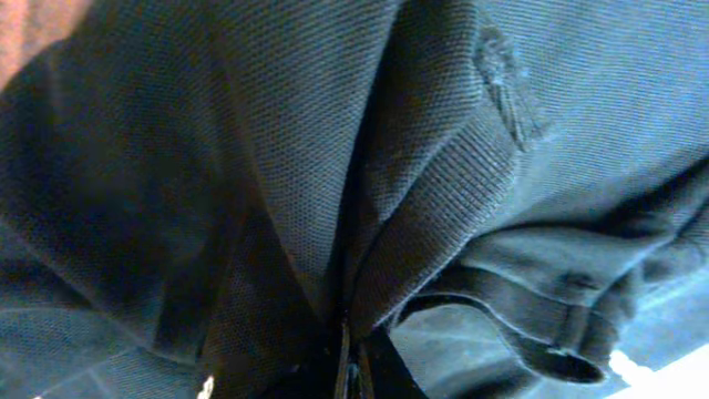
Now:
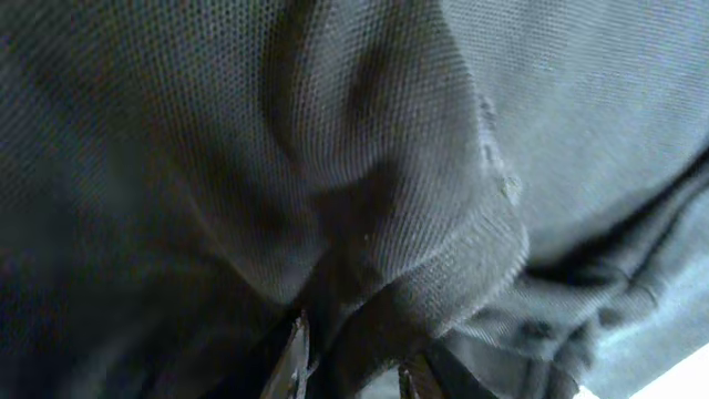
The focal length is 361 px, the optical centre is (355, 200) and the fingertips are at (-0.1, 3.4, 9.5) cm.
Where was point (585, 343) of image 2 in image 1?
[626, 292]
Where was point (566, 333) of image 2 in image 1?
[608, 283]
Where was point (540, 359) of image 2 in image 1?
[579, 306]
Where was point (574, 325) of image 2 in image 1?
[616, 276]
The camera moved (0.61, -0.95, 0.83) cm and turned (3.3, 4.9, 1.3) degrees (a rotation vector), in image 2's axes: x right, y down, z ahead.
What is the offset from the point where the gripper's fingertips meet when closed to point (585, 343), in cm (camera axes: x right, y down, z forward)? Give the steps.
Same point in image 1: (626, 292)
Lens distortion: small
Corrected for the turn = (626, 292) rotated by (-3.3, -4.9, -1.3) degrees = (586, 303)
Shift in y = 303 - 343 = -40 px
Pixels from centre = 303 - 200 = 103 px
Depth = (focal length * move down - pixels from centre * move ahead) / shift = (361 * (-0.95) - 103 * 0.83) / (-40) = (-342.95 - 85.49) / (-40) = -428.44 / (-40) = 10.7 cm
Right of the camera = (x - centre x) * depth / focal length = (585 - 355) * 10.7 / 361 = 6.8 cm
Down from the camera = (y - centre y) * depth / focal length = (343 - 200) * 10.7 / 361 = 4.2 cm
Offset = (right, down, depth) - fingertips = (6.8, 4.2, 10.7) - (-0.1, 3.4, 9.5) = (6.9, 0.8, 1.2) cm
Between the fingers? no
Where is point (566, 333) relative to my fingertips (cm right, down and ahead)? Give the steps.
Same point in image 1: (608, 283)
Lens distortion: small
Corrected for the turn = (608, 283) rotated by (-3.3, -4.9, -1.3) degrees = (570, 295)
Shift in y = 295 - 333 = -38 px
Pixels from centre = 295 - 200 = 95 px
Depth = (focal length * move down - pixels from centre * move ahead) / shift = (361 * (-0.95) - 95 * 0.83) / (-38) = (-342.95 - 78.85) / (-38) = -421.8 / (-38) = 11.1 cm
Right of the camera = (x - centre x) * depth / focal length = (566 - 355) * 11.1 / 361 = 6.5 cm
Down from the camera = (y - centre y) * depth / focal length = (333 - 200) * 11.1 / 361 = 4.1 cm
Offset = (right, down, depth) - fingertips = (6.5, 4.1, 11.1) - (-0.1, 3.4, 9.5) = (6.6, 0.7, 1.6) cm
Between the fingers? no
